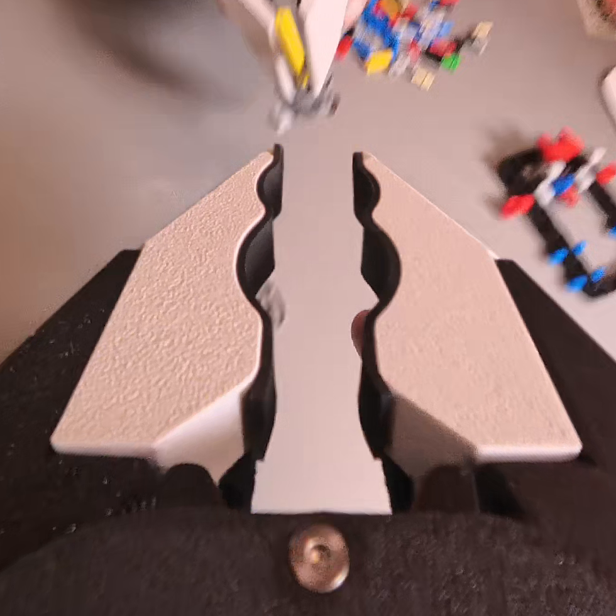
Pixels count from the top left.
(1) Estimate depth: the point at column 491, row 389. In centimetres, please.
Solution: 7.3 cm or so.
(2) How far away does the yellow axle at column 288, row 43 sit from the point where this was shot? In centimetres, please.
Solution: 15.5 cm from the camera.
(3) Can you tell me whether the point at column 24, row 509 or the point at column 491, row 188 is closer to the camera?
Solution: That's the point at column 24, row 509.
(4) depth of the point at column 247, row 471
In centimetres, please.
Solution: The camera is 20.5 cm from the point at column 247, row 471.
(5) Range to the point at column 49, row 379? In centimetres, please.
Solution: It's roughly 7.6 cm from the lens.
